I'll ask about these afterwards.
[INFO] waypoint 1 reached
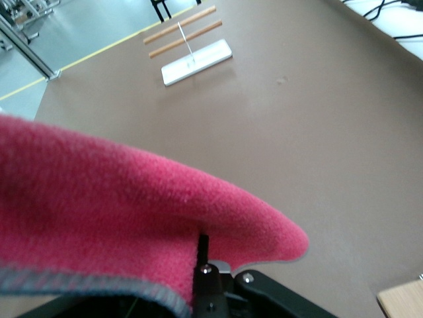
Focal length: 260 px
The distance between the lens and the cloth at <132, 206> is 11.5 cm.
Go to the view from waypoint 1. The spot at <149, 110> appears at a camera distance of 80.2 cm.
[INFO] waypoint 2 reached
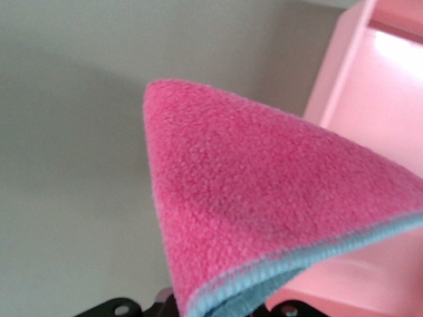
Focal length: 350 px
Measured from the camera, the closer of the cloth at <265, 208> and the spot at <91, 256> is the cloth at <265, 208>.
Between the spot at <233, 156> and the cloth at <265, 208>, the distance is 2.7 cm.
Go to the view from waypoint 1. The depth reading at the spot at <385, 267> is 37.8 cm.
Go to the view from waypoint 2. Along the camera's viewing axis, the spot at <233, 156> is 13.4 cm out.
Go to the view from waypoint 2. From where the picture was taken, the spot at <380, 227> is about 10.3 cm away.
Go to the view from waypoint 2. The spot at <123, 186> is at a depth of 37.6 cm.
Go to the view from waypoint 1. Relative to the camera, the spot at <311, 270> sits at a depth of 40.7 cm.
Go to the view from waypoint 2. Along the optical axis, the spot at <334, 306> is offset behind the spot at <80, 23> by 6.9 cm.
